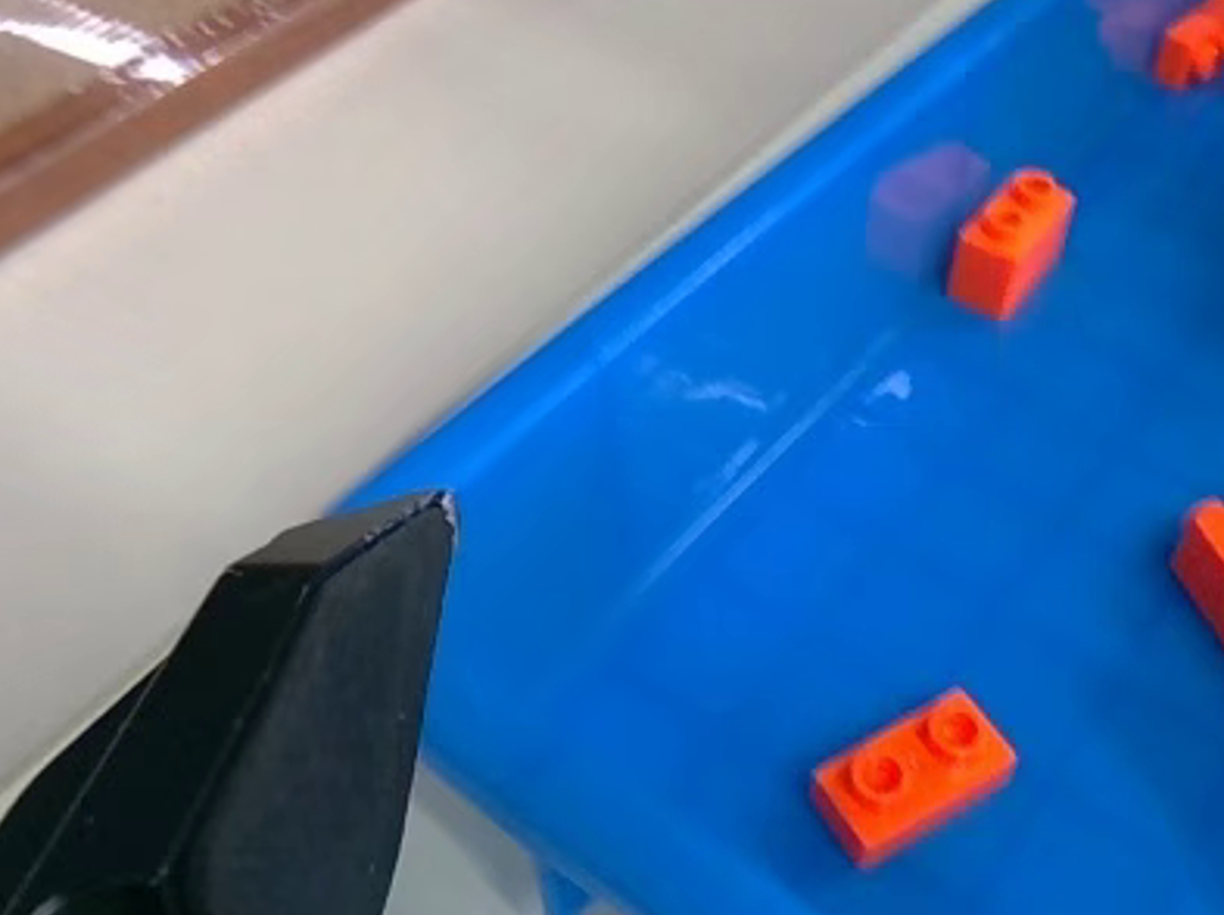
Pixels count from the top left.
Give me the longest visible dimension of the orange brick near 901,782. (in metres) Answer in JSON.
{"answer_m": 0.029}
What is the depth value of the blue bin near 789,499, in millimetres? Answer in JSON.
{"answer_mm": 232}
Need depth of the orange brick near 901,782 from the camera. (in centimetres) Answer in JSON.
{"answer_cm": 18.2}
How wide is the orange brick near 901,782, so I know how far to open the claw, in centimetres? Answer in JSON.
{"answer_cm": 1.6}
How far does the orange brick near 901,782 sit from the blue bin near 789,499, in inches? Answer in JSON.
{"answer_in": 2.6}
